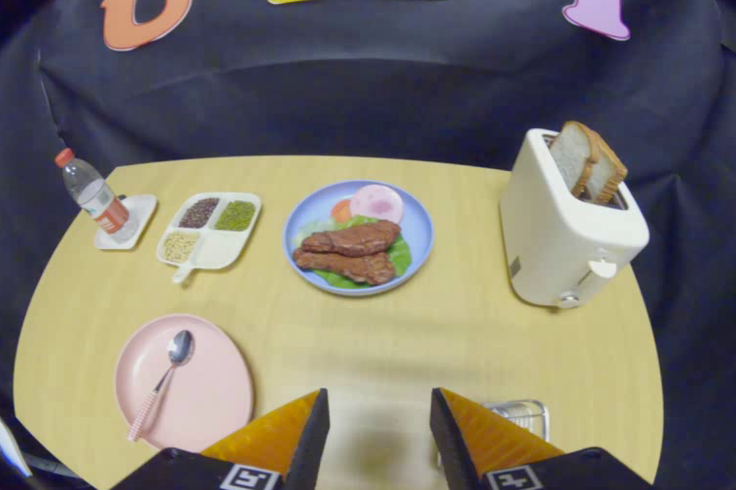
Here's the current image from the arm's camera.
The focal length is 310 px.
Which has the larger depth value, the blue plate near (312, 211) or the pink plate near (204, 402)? The blue plate
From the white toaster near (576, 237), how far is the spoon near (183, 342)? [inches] 18 in
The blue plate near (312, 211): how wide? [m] 0.21 m
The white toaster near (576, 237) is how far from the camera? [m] 0.27 m
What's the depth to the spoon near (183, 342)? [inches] 13 in
